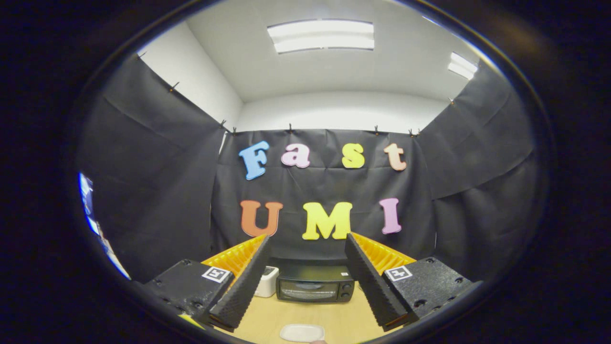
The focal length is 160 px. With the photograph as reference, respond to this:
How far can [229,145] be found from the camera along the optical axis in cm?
130.1

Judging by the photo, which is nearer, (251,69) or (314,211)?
(314,211)

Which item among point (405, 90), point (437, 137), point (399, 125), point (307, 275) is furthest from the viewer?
point (405, 90)

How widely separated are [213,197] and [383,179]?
137.7cm

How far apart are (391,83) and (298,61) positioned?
1.409 m

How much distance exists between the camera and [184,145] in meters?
0.797

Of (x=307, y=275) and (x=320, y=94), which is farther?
(x=320, y=94)

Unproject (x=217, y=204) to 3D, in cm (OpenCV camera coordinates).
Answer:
(-69.9, 23.2, 104.2)

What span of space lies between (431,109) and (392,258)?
2.827 m

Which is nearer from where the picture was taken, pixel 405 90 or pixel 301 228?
pixel 301 228

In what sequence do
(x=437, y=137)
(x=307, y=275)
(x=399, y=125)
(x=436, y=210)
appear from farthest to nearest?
(x=399, y=125) > (x=437, y=137) > (x=436, y=210) > (x=307, y=275)

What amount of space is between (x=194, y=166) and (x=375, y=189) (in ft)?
4.498

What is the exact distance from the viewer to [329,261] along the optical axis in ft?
2.867

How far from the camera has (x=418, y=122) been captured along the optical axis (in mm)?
1577

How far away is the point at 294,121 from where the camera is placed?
1.813 metres

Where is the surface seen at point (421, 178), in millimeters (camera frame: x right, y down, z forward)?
(1012, 2, 1145)

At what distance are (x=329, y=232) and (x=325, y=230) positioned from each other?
33 mm

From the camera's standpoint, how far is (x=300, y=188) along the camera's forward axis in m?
1.170

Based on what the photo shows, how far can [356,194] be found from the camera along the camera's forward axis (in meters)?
1.148

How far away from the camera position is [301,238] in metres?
0.973

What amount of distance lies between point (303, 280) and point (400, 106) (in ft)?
8.094

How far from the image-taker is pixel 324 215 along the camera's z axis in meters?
1.066

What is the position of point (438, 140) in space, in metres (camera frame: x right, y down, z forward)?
(1.195, -0.397, 1.028)
